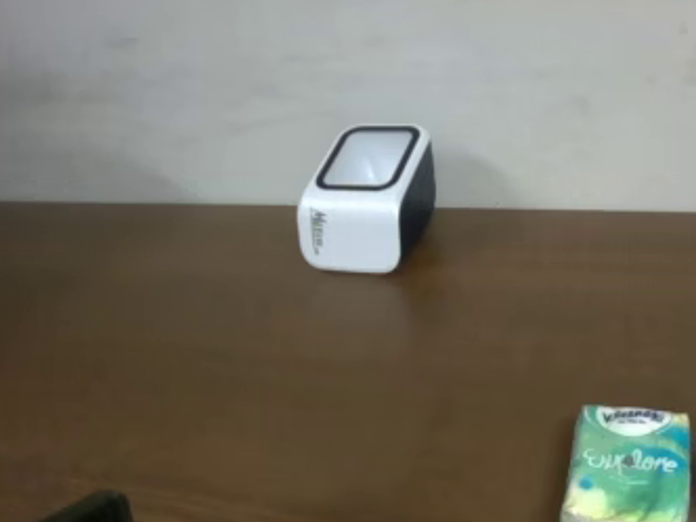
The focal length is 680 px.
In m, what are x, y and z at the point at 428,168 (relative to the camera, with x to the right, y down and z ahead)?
(0.072, -0.080, 0.591)

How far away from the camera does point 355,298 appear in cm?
52.5

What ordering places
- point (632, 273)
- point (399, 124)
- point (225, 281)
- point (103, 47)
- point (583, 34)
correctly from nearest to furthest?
point (632, 273) → point (583, 34) → point (225, 281) → point (399, 124) → point (103, 47)

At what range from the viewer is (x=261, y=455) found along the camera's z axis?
383mm

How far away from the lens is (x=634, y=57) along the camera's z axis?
1.727ft

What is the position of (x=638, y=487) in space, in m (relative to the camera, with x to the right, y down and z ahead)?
(0.123, 0.097, 0.272)

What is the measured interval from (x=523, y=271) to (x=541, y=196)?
0.421 feet

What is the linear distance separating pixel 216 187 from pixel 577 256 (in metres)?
0.410

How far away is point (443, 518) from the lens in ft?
1.038

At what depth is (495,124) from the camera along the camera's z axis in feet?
1.973

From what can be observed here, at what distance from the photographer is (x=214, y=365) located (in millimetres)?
478

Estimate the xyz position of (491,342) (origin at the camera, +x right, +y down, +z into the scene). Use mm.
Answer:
(95, 54, 438)

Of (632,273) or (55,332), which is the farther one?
(55,332)

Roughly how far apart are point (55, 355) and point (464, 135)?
37.6cm

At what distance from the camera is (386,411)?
39.7 cm

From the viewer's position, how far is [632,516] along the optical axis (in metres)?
0.262

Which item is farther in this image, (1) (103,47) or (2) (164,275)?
(1) (103,47)

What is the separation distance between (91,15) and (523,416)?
0.601 m

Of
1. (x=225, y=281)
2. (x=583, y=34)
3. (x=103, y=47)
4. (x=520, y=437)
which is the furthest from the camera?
(x=103, y=47)

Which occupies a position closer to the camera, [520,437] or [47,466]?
[520,437]

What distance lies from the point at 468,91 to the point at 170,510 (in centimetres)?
41.5

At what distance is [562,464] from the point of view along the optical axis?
329mm

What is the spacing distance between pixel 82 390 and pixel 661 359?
0.373 m
